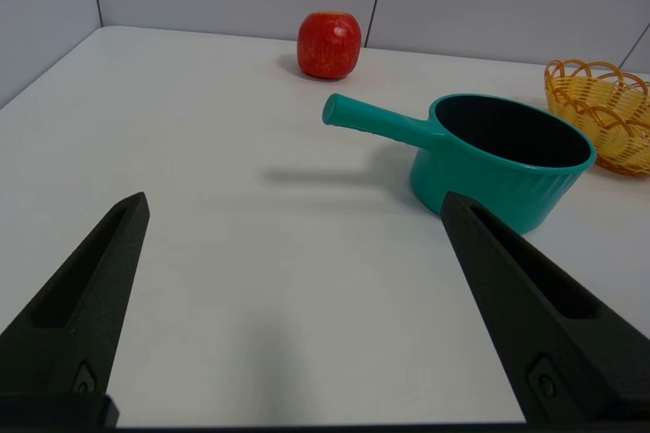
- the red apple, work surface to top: 68mm.
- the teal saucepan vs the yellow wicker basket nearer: The teal saucepan.
